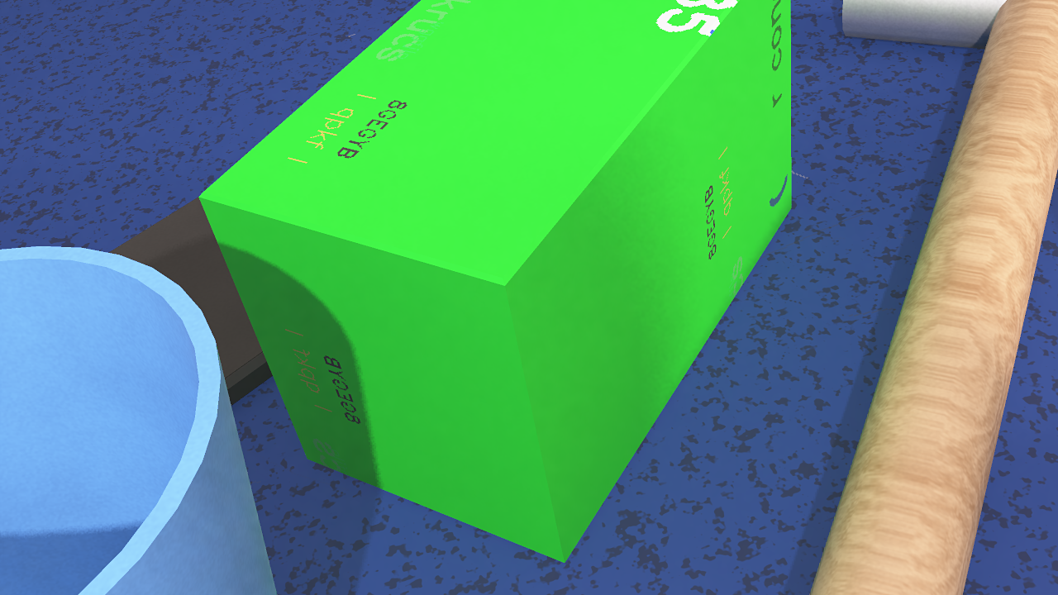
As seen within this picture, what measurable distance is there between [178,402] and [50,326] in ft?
0.083

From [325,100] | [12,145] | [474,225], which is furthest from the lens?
[12,145]

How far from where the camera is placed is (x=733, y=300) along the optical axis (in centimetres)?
29.7

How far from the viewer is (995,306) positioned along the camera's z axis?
9.87 inches

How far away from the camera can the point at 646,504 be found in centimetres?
25.6

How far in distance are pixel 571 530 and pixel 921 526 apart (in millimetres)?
69

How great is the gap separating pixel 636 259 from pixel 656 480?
0.051m

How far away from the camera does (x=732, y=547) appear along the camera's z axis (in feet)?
0.802

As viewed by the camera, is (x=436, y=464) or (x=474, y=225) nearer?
(x=474, y=225)

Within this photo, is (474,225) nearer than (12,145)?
Yes

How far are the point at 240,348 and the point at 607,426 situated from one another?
0.101 meters

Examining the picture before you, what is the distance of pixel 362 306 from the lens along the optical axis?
0.223 metres

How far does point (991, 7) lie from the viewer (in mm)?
343

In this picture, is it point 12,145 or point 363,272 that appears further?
point 12,145

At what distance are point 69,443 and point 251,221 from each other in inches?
1.99

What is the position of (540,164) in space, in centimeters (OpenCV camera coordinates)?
(0.2, -2.4, 21.8)

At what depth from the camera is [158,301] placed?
18.1 cm

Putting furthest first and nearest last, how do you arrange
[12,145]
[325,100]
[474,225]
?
[12,145] > [325,100] > [474,225]

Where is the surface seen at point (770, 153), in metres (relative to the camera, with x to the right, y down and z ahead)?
(0.058, -0.035, 0.293)

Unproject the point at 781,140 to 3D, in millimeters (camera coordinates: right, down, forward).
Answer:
(62, -39, 298)

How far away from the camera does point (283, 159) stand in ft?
0.759

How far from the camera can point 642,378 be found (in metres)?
0.258

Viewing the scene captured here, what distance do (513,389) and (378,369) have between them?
1.31 inches
